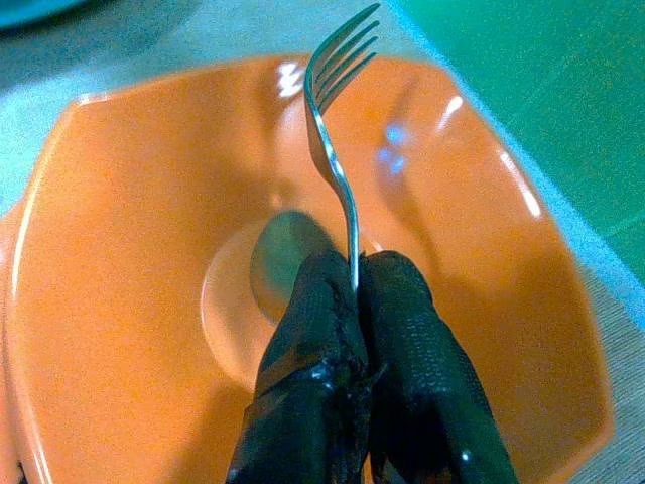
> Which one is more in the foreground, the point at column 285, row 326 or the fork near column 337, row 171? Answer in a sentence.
Between the point at column 285, row 326 and the fork near column 337, row 171, the lens is nearest to the point at column 285, row 326.
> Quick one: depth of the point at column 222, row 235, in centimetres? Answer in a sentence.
The camera sees the point at column 222, row 235 at a depth of 17.7 cm.
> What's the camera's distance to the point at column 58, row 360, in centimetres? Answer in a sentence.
Along the camera's viewing axis, the point at column 58, row 360 is 12.3 cm out.
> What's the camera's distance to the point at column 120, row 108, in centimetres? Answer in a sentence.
Along the camera's viewing axis, the point at column 120, row 108 is 14.0 cm out.
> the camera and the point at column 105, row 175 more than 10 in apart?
No
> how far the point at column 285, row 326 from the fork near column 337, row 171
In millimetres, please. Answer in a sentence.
The distance separating the point at column 285, row 326 and the fork near column 337, row 171 is roughly 47 mm.
